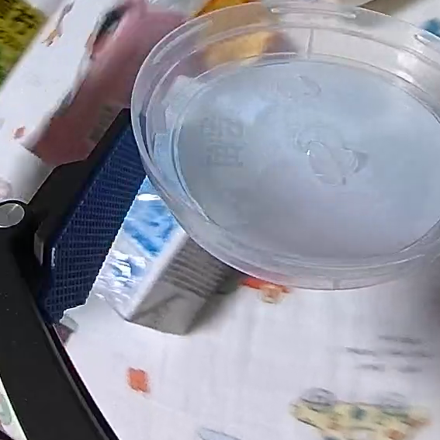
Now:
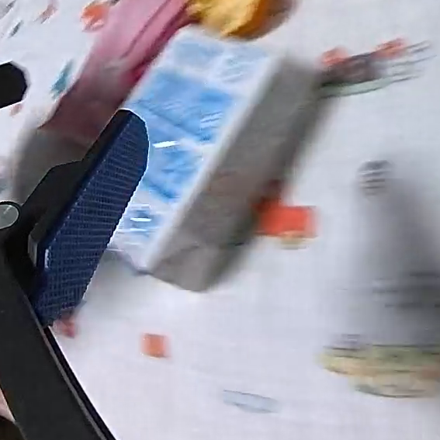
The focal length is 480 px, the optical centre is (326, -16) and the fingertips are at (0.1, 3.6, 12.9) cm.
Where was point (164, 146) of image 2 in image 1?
[151, 199]
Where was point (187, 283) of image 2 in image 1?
[168, 328]
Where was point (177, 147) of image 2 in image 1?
[162, 201]
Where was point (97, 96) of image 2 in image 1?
[93, 127]
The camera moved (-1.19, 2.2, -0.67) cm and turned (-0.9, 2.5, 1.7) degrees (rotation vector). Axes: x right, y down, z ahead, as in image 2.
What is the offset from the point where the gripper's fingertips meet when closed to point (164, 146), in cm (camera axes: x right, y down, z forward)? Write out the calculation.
In image 1: (151, 199)
Lens distortion: too large to triangulate
Depth ≈ 18.0 cm
Right of the camera ≈ -6.6 cm
Down from the camera ≈ 6.6 cm
From the fingertips = (right, down, depth) - fingertips = (-6.6, 6.6, 18.0) - (0.1, 3.6, 12.9) = (-6.7, 3.0, 5.1) cm
Between the fingers? no
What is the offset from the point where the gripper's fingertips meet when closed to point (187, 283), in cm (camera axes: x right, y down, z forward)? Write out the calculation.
In image 1: (168, 328)
Lens distortion: too large to triangulate
Depth ≈ 16.0 cm
Right of the camera ≈ -5.6 cm
Down from the camera ≈ 12.1 cm
From the fingertips = (right, down, depth) - fingertips = (-5.6, 12.1, 16.0) - (0.1, 3.6, 12.9) = (-5.7, 8.5, 3.1) cm
Between the fingers? no
